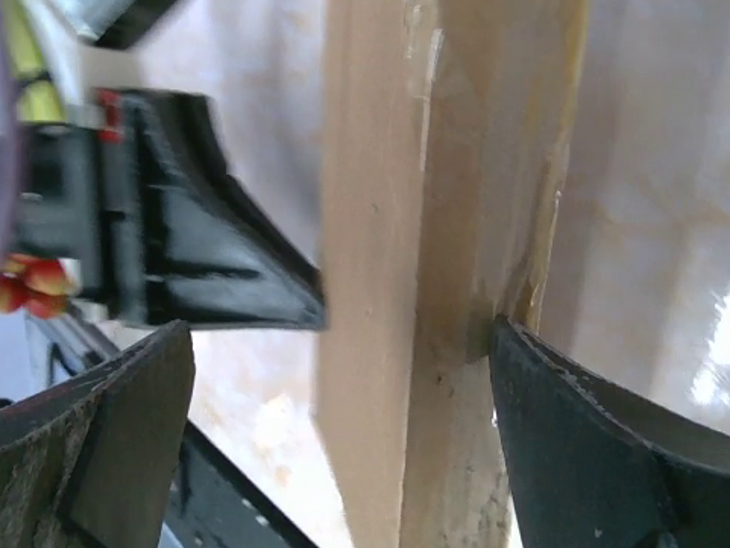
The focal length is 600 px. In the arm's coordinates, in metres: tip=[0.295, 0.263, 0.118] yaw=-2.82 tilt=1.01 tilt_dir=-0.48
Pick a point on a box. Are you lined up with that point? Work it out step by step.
Box: at (456, 18)
Going straight down, the gripper lands at: (402, 314)
Offset right in the image ≈ 0.022 m
Offset up in the image ≈ 0.073 m
Image right, in the arm's axes = (cos(yaw), sin(yaw)) = (cos(-2.82), sin(-2.82)) = (-0.949, -0.316)
Image up, in the arm's axes = (-sin(yaw), cos(yaw)) = (0.316, -0.949)
Move = offset right × image right + offset up × image up = 0.022 × (-0.949, -0.316) + 0.073 × (0.316, -0.949) = (0.002, -0.076) m
Target = tip + move = (0.295, 0.263) + (0.002, -0.076) = (0.297, 0.187) m
Distance to move = √(0.002² + (-0.076)²) = 0.076 m
Lined up (within 0.02 m)? 0.076 ≥ 0.02, so no
